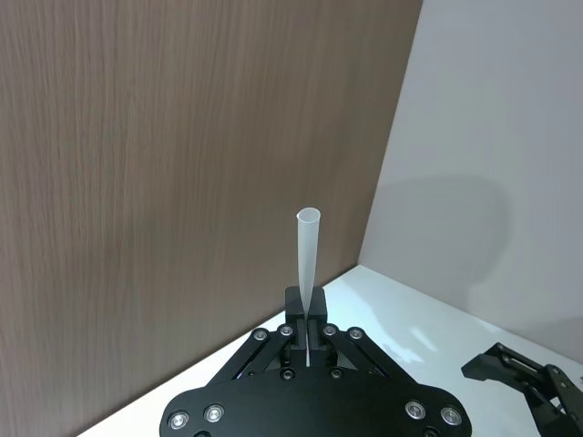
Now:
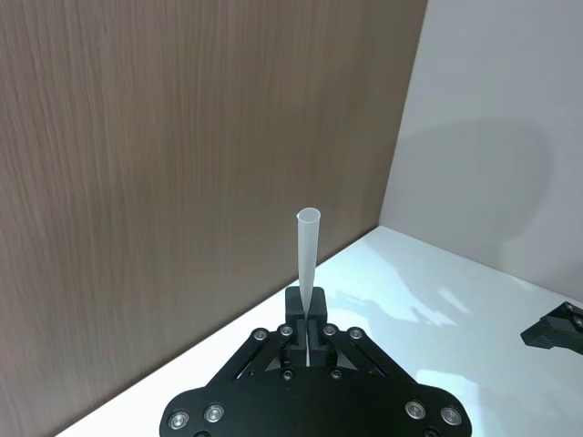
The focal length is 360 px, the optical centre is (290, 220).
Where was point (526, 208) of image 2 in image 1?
[491, 255]
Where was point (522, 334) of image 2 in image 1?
[462, 368]
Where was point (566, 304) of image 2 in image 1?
[498, 345]
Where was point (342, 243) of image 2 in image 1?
[322, 280]
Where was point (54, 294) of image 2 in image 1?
[64, 319]
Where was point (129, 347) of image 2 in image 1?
[122, 371]
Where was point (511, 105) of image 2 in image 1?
[477, 164]
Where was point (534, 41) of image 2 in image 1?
[494, 112]
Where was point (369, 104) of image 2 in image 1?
[352, 156]
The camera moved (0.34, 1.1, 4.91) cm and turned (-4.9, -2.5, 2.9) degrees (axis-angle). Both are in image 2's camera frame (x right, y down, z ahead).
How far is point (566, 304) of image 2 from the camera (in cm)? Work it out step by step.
Match in image 1: (498, 345)
Lens distortion: small
Without the rotation = (498, 345) rotated by (4.9, 2.5, -2.9) degrees = (519, 303)
Shift in x = 519 − 566 = -47 px
Pixels from centre = 519 − 290 = 229 px
Depth = (focal length × move right − pixels from centre × move ahead) ÷ shift = (360 × 0.34 − 229 × 4.91) ÷ (-47) = (122.4 − 1124.39) ÷ (-47) = -1001.99 ÷ (-47) = 21.3 cm
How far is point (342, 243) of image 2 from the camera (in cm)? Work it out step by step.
Match in image 1: (322, 280)
Lens distortion: small
Without the rotation = (322, 280) rotated by (4.9, 2.5, -2.9) degrees = (340, 247)
Shift in y = 247 − 243 = 4 px, too small to triangulate
Estimated depth ≈ 67.7 cm
